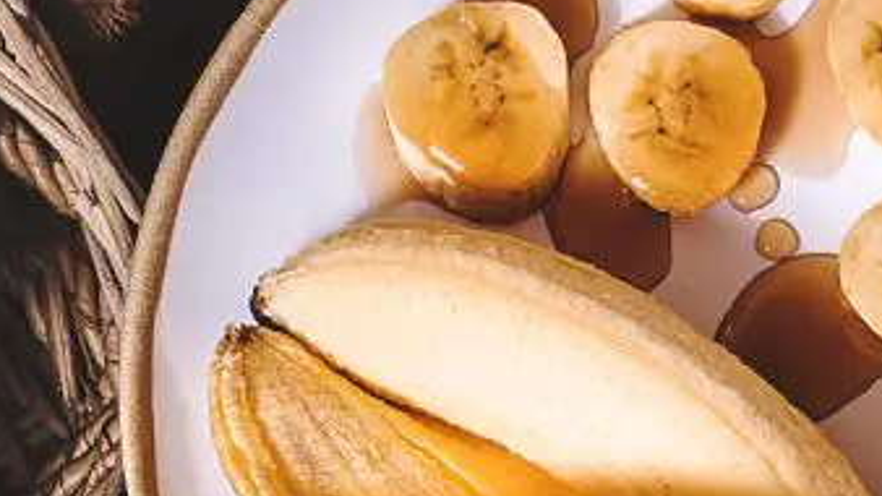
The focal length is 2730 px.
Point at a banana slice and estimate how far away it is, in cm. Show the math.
Position in the image: (481, 108)
Edge pixels: (460, 3), (504, 220)
Span in the image = √((504 - 460)² + (220 - 3)²) = 221 px
Actual span ≈ 3.1 cm
Distance from the camera = focal length · actual span / span in the image = 2730 · 3.1 / 221 = 38.3 cm
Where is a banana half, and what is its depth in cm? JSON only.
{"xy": [648, 489], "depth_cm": 37.2}
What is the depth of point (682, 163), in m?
0.38
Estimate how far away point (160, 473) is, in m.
0.40
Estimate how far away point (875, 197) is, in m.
0.40
